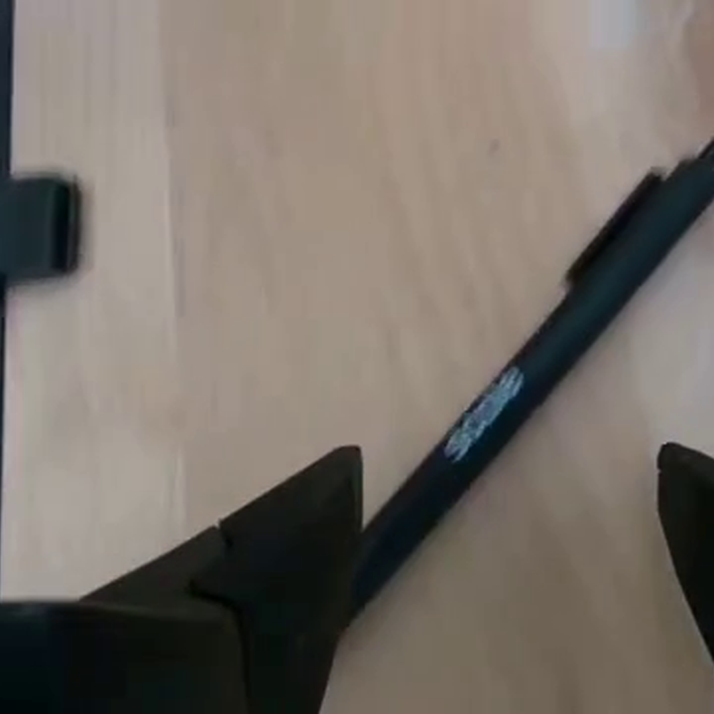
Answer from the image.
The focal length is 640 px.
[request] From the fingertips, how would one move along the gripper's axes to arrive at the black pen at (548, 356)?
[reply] right 0.7 centimetres, up 1.6 centimetres, forward 1.3 centimetres
